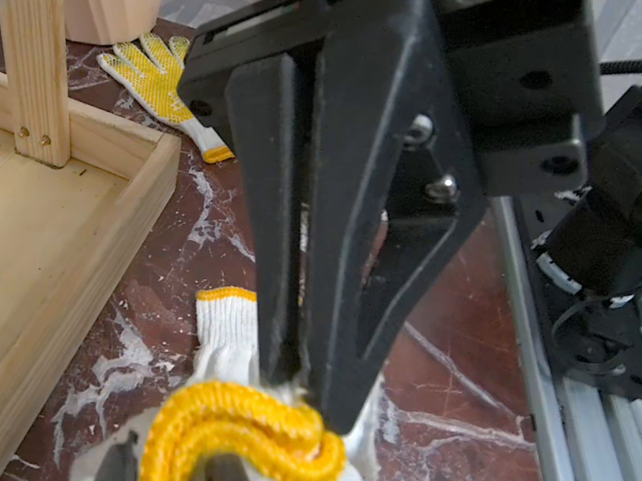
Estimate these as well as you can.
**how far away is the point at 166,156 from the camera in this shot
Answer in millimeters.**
Somewhere near 352 millimeters.

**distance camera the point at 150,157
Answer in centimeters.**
Looks like 34.4 centimeters.

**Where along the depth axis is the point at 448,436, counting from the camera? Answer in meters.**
Its depth is about 0.347 meters.

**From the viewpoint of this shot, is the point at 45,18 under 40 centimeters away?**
Yes

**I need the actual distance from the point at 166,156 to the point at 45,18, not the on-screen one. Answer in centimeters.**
It's about 12.7 centimeters.

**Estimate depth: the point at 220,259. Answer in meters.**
0.372 meters.

